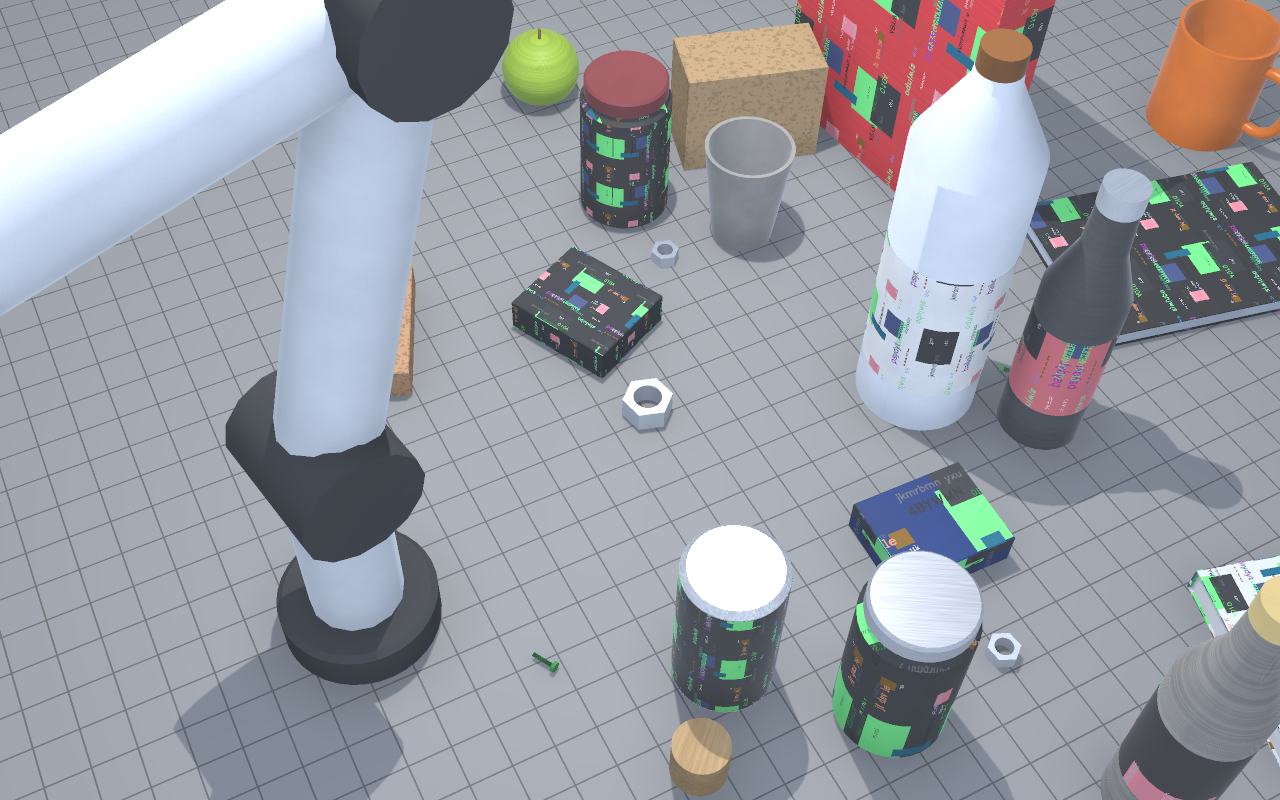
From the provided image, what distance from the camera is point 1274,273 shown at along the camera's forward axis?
45.14 inches

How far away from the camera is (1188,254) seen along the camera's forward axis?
115.7 cm

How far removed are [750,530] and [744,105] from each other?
452 mm

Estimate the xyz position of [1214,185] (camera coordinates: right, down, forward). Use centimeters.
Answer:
(47.6, -17.8, 120.8)

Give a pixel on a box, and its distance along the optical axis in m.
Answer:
[933, 521], 0.978 m

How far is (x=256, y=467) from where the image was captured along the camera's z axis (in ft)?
2.60

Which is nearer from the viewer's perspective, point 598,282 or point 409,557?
point 409,557

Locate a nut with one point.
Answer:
(1004, 642)

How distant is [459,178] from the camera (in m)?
1.21

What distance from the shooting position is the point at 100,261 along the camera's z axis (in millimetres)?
1144

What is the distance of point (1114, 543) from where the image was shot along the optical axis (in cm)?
100.2

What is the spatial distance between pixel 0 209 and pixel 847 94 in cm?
78.8

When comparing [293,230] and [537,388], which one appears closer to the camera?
[293,230]

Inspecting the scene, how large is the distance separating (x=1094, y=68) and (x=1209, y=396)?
37.9 centimetres

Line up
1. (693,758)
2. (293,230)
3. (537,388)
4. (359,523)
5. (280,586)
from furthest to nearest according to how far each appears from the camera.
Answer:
1. (537,388)
2. (280,586)
3. (693,758)
4. (359,523)
5. (293,230)

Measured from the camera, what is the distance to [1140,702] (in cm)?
92.8

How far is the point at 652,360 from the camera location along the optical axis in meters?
1.09

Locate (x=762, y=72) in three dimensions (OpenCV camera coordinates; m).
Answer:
(0.097, -0.260, 1.160)

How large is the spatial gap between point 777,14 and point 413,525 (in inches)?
25.13
